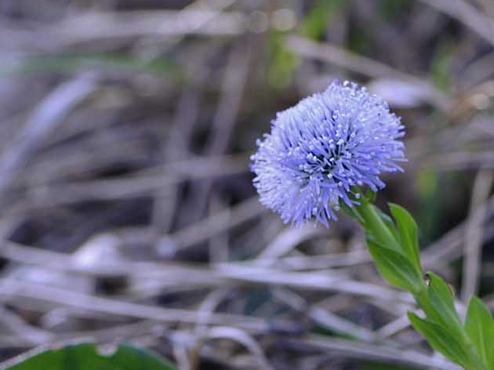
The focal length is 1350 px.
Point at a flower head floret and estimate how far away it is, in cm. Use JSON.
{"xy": [327, 153], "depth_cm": 12.9}
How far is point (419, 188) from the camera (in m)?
0.237
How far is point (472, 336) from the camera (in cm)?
13.6
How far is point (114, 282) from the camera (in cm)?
22.2
